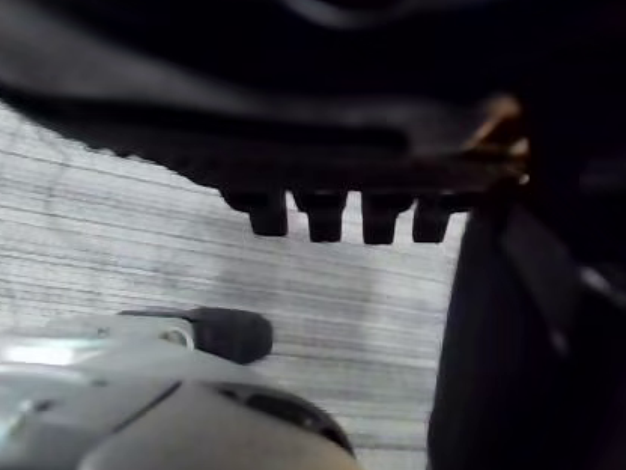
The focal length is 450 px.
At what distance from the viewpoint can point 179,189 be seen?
548mm

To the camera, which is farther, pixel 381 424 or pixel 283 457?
pixel 381 424

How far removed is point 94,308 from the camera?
1.677 feet

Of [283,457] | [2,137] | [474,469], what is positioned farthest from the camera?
[2,137]

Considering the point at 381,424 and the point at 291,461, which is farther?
the point at 381,424

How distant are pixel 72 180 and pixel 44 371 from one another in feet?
1.59

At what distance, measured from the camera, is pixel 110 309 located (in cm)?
51.3

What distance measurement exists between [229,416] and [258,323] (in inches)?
17.31

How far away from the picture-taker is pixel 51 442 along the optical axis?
67 mm

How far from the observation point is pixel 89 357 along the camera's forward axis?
0.28 metres

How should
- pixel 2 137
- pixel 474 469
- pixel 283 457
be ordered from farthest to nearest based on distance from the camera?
pixel 2 137 → pixel 283 457 → pixel 474 469

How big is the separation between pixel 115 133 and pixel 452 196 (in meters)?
0.06

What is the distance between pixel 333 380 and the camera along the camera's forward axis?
21.63 inches

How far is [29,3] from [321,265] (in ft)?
1.72

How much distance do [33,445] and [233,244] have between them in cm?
48.8

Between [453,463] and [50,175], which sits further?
[50,175]

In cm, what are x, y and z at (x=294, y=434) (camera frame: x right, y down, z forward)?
(-0.4, 4.2, 9.2)

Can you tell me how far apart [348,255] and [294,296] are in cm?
8.8

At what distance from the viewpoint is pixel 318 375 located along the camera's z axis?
54.6 cm

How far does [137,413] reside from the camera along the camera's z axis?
8.3 cm

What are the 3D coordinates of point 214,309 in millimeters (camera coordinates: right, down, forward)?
(-110, 86, 517)

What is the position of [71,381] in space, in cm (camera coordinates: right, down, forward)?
(-4.9, 3.0, 9.6)

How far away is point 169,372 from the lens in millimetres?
258
